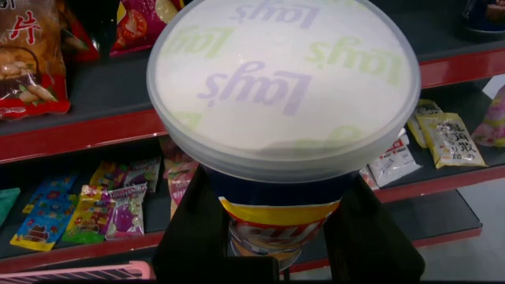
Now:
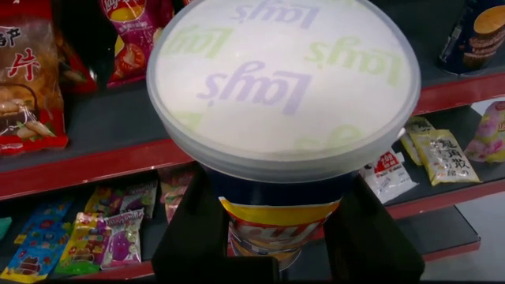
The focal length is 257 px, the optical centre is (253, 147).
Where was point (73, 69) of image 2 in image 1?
[75, 36]
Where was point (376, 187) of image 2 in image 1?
[379, 168]
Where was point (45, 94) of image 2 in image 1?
[47, 59]
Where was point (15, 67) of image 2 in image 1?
[16, 30]
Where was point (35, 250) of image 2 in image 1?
[43, 219]
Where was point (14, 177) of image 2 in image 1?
[18, 140]
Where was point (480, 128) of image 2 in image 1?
[490, 110]
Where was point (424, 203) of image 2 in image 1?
[426, 186]
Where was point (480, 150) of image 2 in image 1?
[489, 134]
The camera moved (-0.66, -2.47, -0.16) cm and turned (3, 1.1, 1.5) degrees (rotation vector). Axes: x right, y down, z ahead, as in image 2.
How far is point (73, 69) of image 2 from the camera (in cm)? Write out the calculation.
Match in image 1: (75, 36)
Lens distortion: small
Without the rotation = (75, 36) rotated by (-3, -1.1, -1.5) degrees = (69, 55)
Shift in y = 55 − 69 = -14 px
Pixels from centre = 55 − 147 = -92 px
Depth = (focal length × move down − pixels from centre × move ahead) ÷ shift = (257 × (-2.47) − (-92) × (-0.16)) ÷ (-14) = (-634.79 − 14.72) ÷ (-14) = -649.51 ÷ (-14) = 46.4 cm
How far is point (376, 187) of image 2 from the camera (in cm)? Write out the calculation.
Match in image 1: (379, 168)
Lens distortion: small
Without the rotation = (379, 168) rotated by (-3, -1.1, -1.5) degrees = (374, 178)
Shift in y = 178 − 187 = -9 px, too small to triangulate
Depth ≈ 71.2 cm
